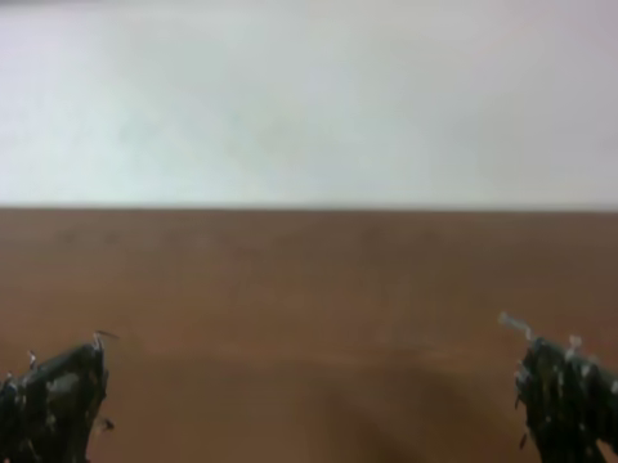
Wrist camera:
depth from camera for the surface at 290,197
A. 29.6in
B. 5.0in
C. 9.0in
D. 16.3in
A. 29.6in
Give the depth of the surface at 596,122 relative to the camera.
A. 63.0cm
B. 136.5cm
A. 63.0cm
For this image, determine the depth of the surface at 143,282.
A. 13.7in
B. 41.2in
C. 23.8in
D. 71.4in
C. 23.8in
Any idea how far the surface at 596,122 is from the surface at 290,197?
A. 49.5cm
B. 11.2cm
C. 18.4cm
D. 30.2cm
A. 49.5cm
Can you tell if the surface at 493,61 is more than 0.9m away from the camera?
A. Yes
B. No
B. No
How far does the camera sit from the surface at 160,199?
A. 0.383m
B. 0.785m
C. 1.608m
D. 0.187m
B. 0.785m
